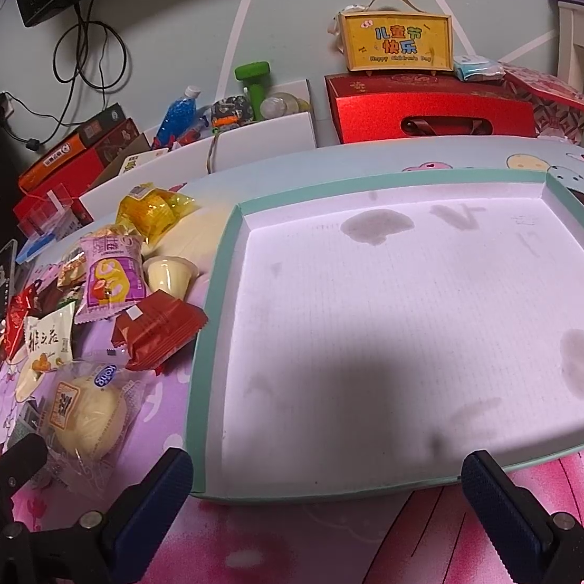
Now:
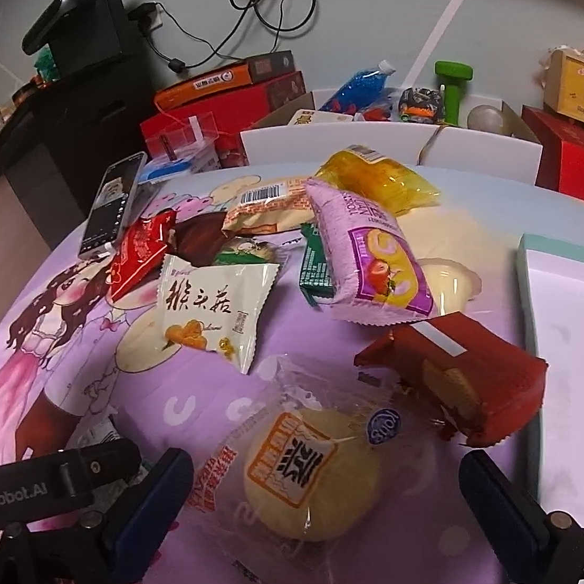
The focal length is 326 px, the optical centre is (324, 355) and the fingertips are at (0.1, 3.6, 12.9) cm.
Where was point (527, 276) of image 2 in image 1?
[238, 238]
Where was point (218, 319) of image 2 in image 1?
[53, 348]
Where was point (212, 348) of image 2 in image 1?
[54, 367]
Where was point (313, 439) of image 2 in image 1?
[69, 391]
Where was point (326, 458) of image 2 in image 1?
[73, 399]
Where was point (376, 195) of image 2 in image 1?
[146, 223]
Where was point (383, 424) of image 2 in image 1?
[104, 374]
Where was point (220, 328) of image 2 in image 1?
[55, 353]
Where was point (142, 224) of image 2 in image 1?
[15, 300]
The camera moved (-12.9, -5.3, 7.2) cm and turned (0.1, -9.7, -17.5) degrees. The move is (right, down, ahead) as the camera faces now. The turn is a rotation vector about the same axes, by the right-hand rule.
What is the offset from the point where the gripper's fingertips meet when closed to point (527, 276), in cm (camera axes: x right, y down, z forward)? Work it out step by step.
In image 1: (238, 238)
Lens distortion: too large to triangulate
Depth ~ 16.4 cm
Right of the camera ~ 12.3 cm
Down from the camera ~ -4.8 cm
Offset = (right, down, depth) - fingertips = (12.3, -4.8, 16.4) - (0.1, 3.6, 12.9) = (12.2, -8.4, 3.5) cm
Between the fingers? no
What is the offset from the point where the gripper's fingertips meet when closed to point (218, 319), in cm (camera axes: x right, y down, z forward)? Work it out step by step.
In image 1: (53, 348)
Lens distortion: too large to triangulate
Depth ~ 18.2 cm
Right of the camera ~ -6.1 cm
Down from the camera ~ -2.1 cm
Offset = (right, down, depth) - fingertips = (-6.1, -2.1, 18.2) - (0.1, 3.6, 12.9) = (-6.2, -5.7, 5.3) cm
Between the fingers? no
